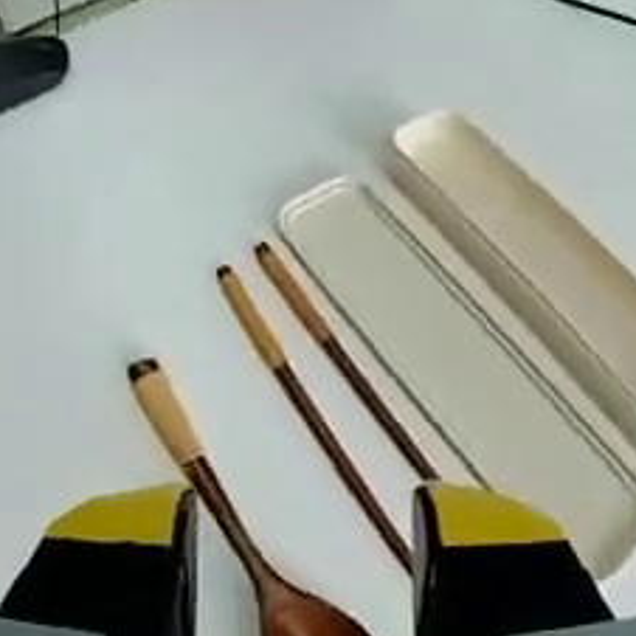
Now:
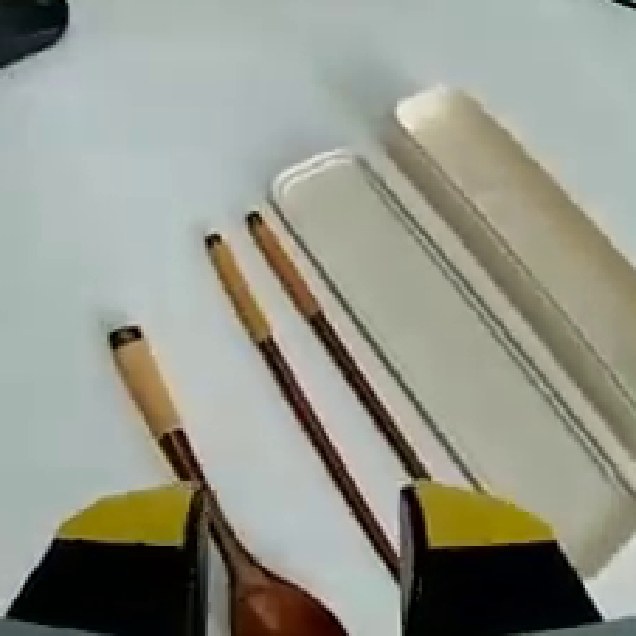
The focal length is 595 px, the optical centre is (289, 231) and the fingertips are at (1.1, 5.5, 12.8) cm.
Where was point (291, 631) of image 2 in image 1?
out of view
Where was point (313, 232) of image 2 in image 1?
[320, 258]
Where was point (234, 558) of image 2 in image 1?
[261, 576]
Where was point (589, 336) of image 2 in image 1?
[592, 342]
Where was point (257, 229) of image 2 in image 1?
[266, 259]
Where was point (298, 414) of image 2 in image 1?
[317, 435]
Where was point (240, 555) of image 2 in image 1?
[267, 573]
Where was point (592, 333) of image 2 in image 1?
[595, 339]
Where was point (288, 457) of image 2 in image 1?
[309, 477]
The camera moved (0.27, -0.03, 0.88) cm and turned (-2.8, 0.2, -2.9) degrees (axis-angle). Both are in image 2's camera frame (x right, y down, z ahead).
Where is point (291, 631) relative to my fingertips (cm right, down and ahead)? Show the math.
Match in image 1: out of view, so can't triangulate
Estimated depth ≈ 17.7 cm
Right of the camera ≈ 0.0 cm
Down from the camera ≈ 14.3 cm
From the fingertips = (right, down, depth) - fingertips = (0.0, 14.3, 17.7) - (1.1, 5.5, 12.8) = (-1.1, 8.8, 4.9) cm
Would the fingertips close on that exact spot? no
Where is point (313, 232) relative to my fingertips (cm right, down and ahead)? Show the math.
Match in image 1: (320, 258)
Lens distortion: small
With the camera's turn undone = (320, 258) rotated by (2.8, -0.2, 2.9) degrees = (317, 230)
Parallax in x = 317 - 313 = 4 px, too small to triangulate
Estimated depth ≈ 29.6 cm
Right of the camera = (x - centre x) · depth / focal length = (313 - 289) · 29.6 / 595 = 1.2 cm
Down from the camera = (y - centre y) · depth / focal length = (232 - 231) · 29.6 / 595 = 0.0 cm
From the fingertips = (right, down, depth) - fingertips = (1.2, 0.0, 29.6) - (1.1, 5.5, 12.8) = (0.1, -5.5, 16.8) cm
Would the fingertips close on that exact spot? no
